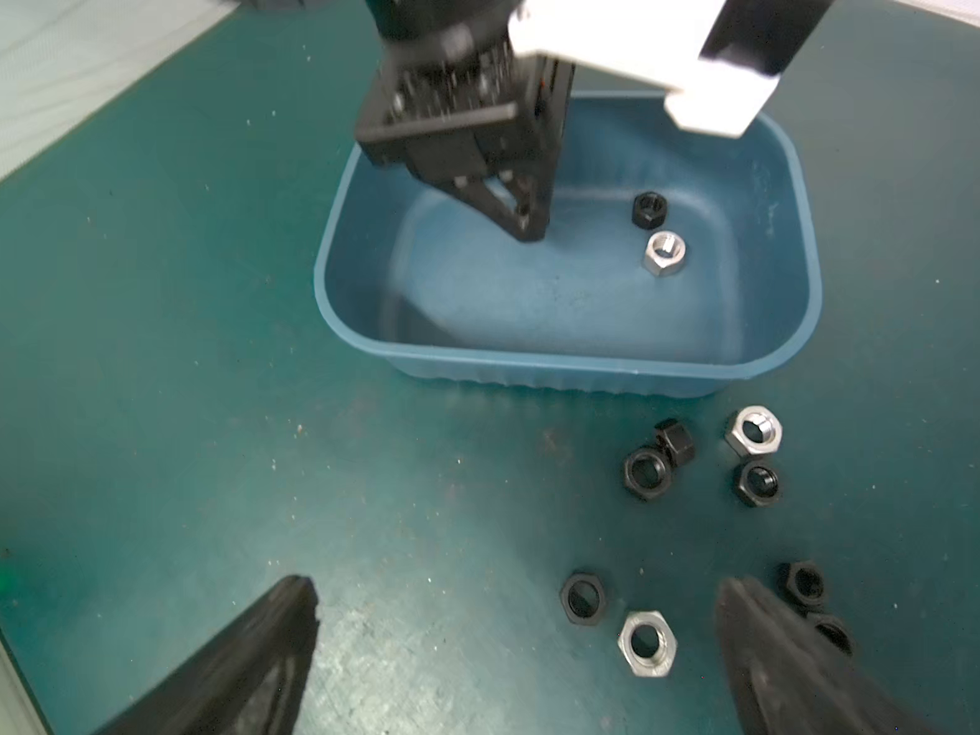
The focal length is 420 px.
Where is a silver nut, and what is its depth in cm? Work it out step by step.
Pixel: (664, 253)
Endpoints: (649, 270), (677, 235)
Size in pixels = sqrt((677 - 649)**2 + (270 - 235)**2) = 45 px
Physical size ~ 3.0 cm
Depth = focal length * physical size / size in pixels = 420 * 3.0 / 45 = 28.0 cm
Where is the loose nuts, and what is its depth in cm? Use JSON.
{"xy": [645, 468], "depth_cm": 23.2}
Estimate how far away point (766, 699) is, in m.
0.080
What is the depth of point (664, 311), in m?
0.269
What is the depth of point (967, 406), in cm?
23.3
